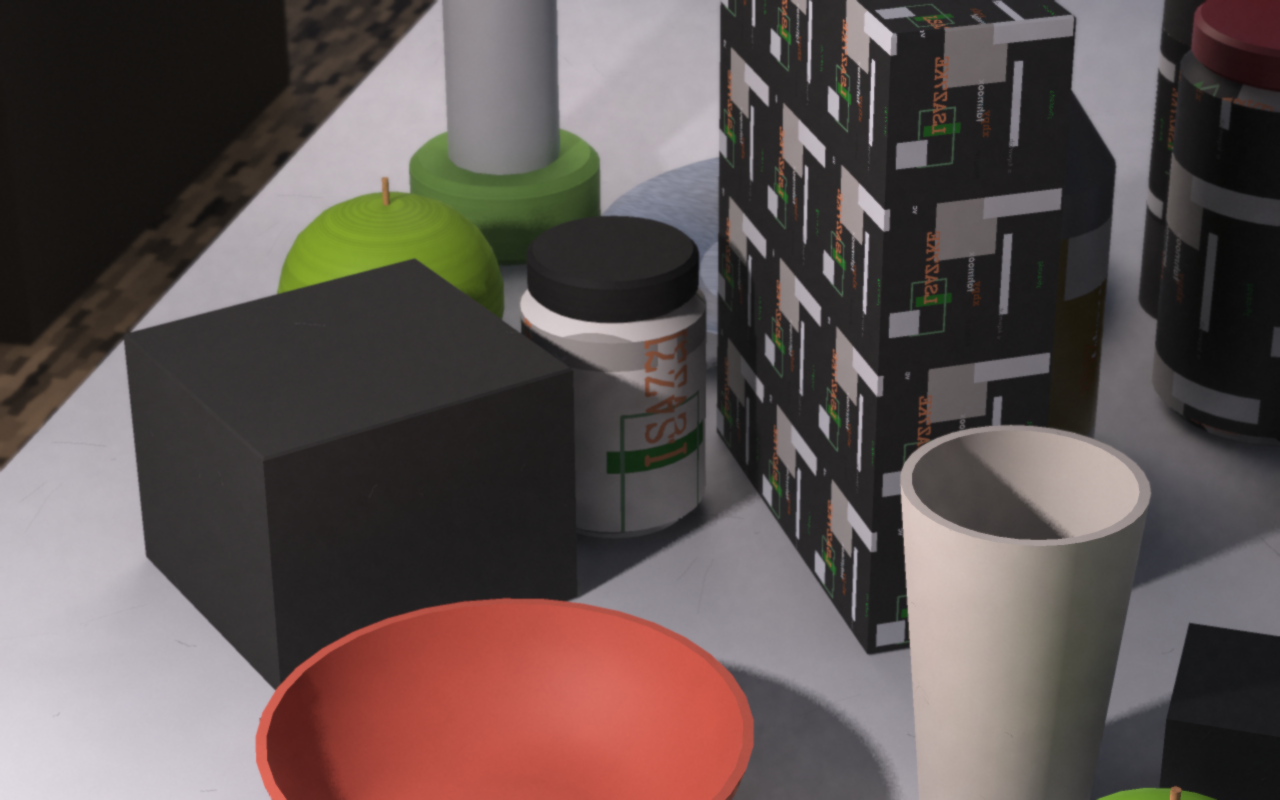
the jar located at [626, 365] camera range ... 883 mm
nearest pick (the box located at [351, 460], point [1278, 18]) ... the box located at [351, 460]
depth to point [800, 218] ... 858 mm
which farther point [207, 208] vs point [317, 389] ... point [207, 208]
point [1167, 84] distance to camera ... 1029 mm
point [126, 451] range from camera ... 976 mm
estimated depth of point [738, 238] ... 926 mm
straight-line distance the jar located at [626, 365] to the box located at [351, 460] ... 112 mm
